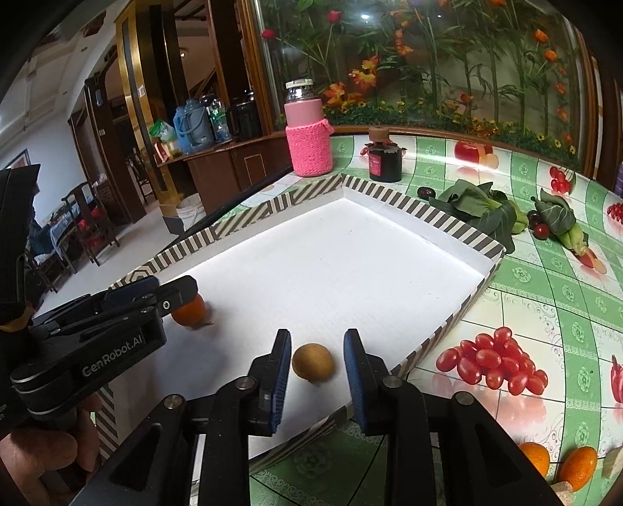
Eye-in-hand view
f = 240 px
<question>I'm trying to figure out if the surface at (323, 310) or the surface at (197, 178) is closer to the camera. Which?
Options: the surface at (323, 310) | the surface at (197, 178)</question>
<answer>the surface at (323, 310)</answer>
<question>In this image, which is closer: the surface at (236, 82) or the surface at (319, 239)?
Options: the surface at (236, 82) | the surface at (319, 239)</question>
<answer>the surface at (319, 239)</answer>
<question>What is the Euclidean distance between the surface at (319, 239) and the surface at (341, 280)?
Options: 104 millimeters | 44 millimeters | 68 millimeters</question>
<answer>68 millimeters</answer>
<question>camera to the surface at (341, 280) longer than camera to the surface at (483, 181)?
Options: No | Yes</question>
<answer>No</answer>
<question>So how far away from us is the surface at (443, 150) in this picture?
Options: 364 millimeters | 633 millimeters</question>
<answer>364 millimeters</answer>
